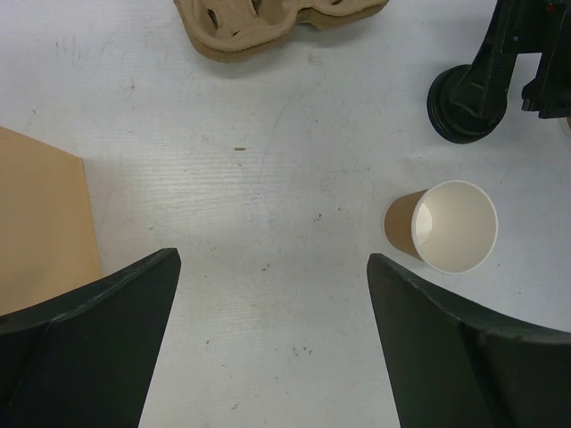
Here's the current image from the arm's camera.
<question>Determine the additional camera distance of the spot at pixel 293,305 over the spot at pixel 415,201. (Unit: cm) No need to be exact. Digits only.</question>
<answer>6</answer>
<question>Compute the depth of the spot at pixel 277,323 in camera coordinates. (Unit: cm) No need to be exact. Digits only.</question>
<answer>39</answer>
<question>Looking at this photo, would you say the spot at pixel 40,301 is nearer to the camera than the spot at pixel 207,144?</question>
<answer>Yes.</answer>
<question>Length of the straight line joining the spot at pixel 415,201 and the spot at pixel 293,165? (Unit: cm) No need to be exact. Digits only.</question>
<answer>13</answer>
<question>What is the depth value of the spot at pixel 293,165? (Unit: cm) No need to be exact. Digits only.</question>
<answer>38</answer>
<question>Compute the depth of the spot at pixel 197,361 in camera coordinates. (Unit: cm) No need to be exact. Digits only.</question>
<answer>37</answer>
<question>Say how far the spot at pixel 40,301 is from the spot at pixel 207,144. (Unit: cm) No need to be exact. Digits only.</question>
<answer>21</answer>
